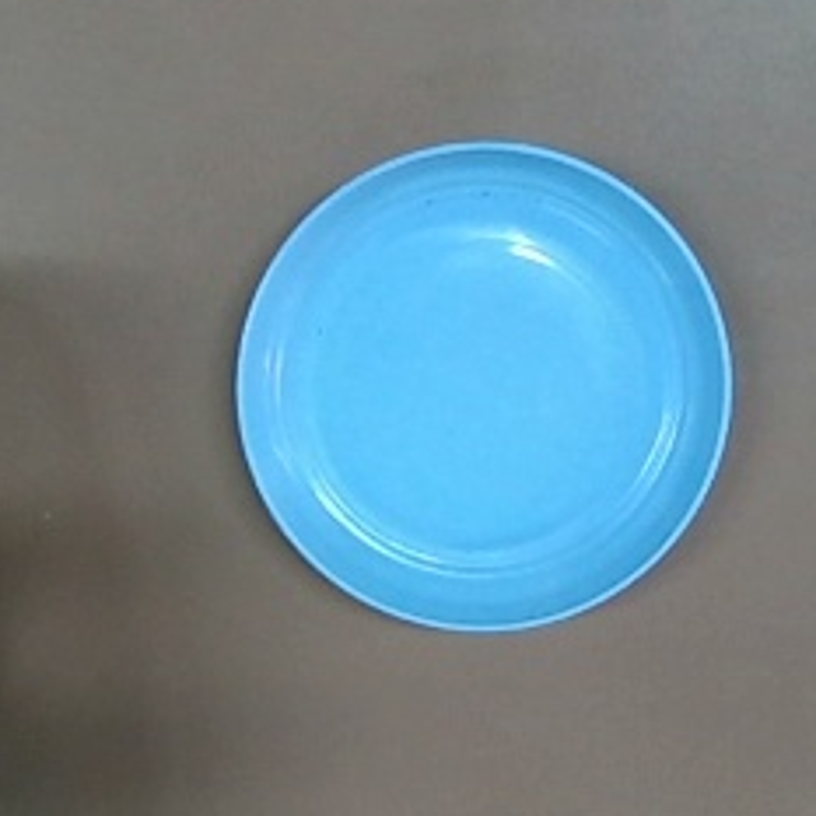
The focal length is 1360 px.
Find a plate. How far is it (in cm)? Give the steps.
Position in the image: (485, 344)
Edges: (236, 386), (730, 386)
Apparent size = 730 - 236 = 494 px
Physical size ≈ 20.0 cm
Distance = focal length · physical size / apparent size = 1360 · 20.0 / 494 = 55.1 cm
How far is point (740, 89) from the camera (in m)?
0.54
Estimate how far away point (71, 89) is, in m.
0.56
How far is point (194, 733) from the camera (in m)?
0.60
